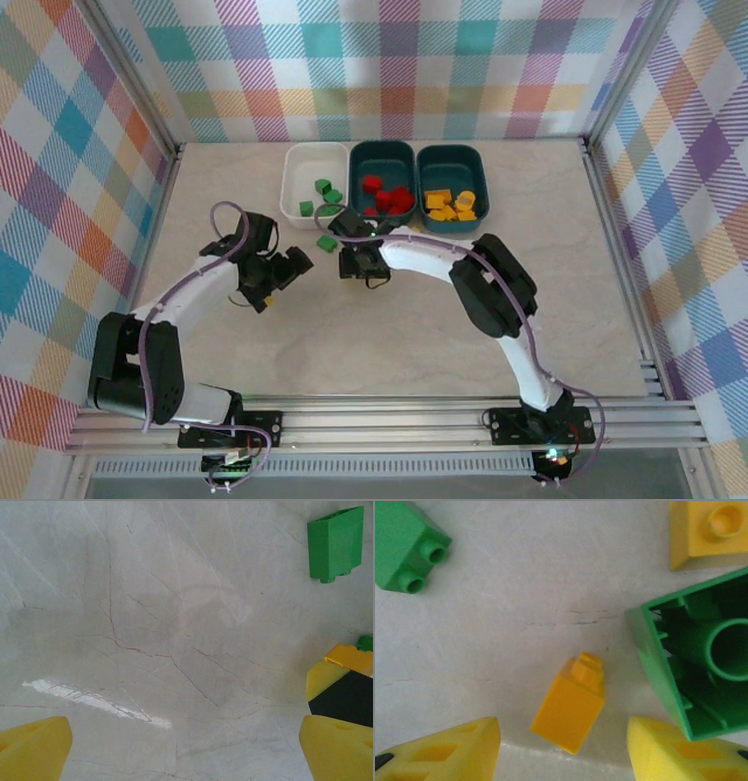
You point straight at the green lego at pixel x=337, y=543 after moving 10.0 cm to the right and 6.5 cm up.
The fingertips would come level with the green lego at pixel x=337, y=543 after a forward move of 9.3 cm.
